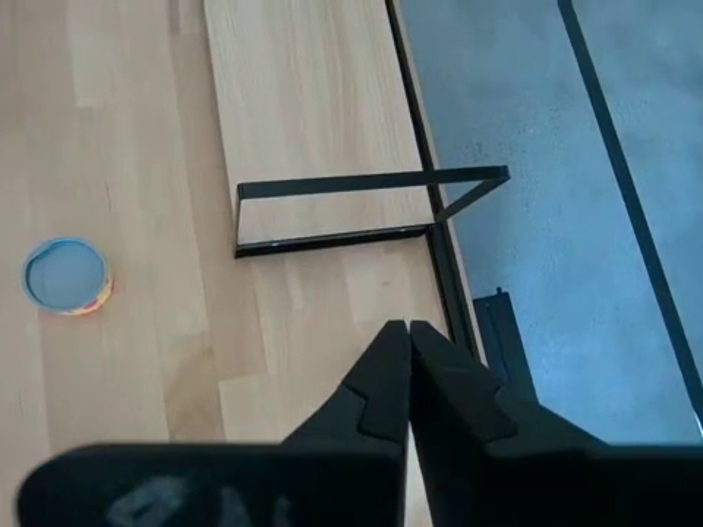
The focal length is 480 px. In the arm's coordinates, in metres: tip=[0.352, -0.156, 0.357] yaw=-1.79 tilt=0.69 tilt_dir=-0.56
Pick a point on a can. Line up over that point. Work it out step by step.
Can: pixel (66, 271)
Where the gripper would land: (262, 382)
Error right in the image ≈ -0.172 m
Error up in the image ≈ 0.087 m
Image right, in the arm's axes = (cos(yaw), sin(yaw)) = (cos(-1.79), sin(-1.79)) = (-0.217, -0.976)
Image up, in the arm's axes = (-sin(yaw), cos(yaw)) = (0.976, -0.217)
Move = error right × image right + error up × image up = -0.172 × (-0.217, -0.976) + 0.087 × (0.976, -0.217) = (0.122, 0.149) m
Goal = tip + move = (0.352, -0.156) + (0.122, 0.149) = (0.474, -0.007) m
Length of the move = √(0.122² + 0.149²) = 0.193 m
Lined up before the move (within 0.02 m)? 0.193 ≥ 0.02, so no
